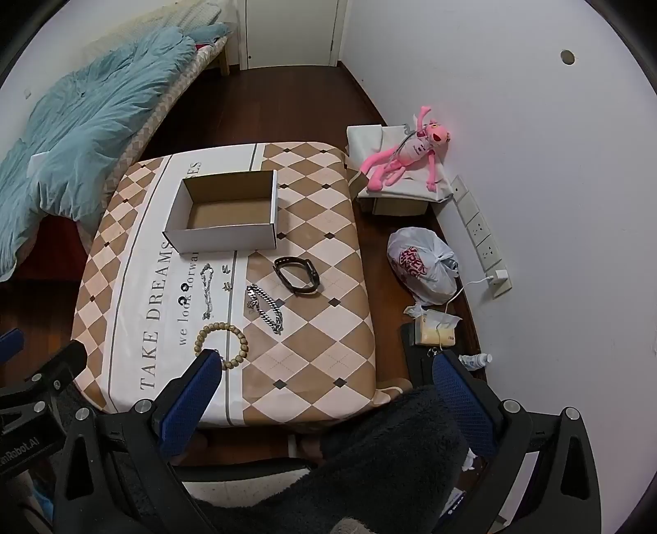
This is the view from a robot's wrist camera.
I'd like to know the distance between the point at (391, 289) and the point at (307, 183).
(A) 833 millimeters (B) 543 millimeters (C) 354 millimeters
B
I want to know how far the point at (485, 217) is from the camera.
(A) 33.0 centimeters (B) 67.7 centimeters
B
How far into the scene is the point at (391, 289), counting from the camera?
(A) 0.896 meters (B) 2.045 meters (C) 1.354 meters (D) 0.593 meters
A
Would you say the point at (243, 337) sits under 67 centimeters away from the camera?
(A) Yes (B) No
A
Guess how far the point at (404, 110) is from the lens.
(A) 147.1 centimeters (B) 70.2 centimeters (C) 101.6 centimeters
C
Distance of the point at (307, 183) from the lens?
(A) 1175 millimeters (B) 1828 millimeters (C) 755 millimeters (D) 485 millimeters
D
